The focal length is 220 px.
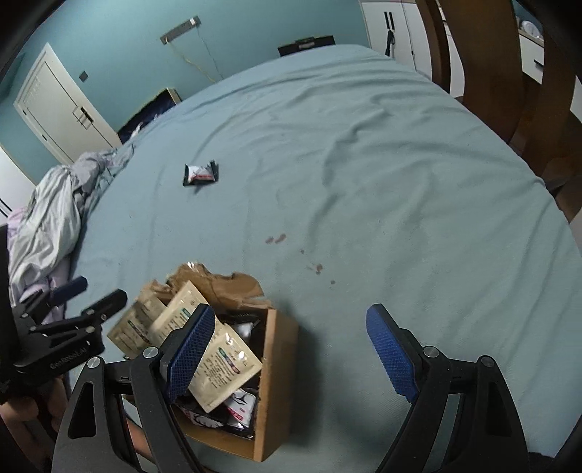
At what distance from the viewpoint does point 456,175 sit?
22.5 cm

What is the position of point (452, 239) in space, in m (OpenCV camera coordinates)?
(0.172, -0.007, 0.193)

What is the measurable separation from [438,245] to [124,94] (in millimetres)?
2255

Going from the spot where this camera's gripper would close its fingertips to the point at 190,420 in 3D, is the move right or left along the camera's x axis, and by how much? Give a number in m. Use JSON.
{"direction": "left", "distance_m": 0.094}

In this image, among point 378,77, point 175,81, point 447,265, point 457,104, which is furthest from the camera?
point 175,81

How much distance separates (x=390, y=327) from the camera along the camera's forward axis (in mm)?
89

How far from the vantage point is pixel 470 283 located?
0.547 ft

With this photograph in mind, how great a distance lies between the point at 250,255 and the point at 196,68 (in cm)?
179.7

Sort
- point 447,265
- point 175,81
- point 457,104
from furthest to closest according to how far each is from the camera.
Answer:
1. point 175,81
2. point 457,104
3. point 447,265

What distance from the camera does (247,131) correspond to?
414mm

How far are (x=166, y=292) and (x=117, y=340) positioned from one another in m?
0.080

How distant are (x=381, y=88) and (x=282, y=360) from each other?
0.505 m

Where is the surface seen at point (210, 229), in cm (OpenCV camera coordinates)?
(-11.1, -2.3, 30.4)

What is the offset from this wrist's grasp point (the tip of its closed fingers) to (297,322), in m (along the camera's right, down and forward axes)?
(0.006, 0.035, 0.073)

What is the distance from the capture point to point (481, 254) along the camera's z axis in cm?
17.4

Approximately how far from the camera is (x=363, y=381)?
0.536ft

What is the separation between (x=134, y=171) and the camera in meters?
0.566

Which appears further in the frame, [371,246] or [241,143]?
[241,143]

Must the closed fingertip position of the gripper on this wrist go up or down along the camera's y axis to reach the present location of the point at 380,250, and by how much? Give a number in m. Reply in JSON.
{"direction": "up", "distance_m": 0.033}

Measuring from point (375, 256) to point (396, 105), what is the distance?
311 millimetres

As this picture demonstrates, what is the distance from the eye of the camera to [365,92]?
36.7 cm

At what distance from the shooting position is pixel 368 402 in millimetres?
152

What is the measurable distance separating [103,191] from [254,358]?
857 millimetres

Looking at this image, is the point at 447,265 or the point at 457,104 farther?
the point at 457,104

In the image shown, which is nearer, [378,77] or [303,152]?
[303,152]

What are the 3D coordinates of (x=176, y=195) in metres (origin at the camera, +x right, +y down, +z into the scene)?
(-0.214, -0.095, 0.383)

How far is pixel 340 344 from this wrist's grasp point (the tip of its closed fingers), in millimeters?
89
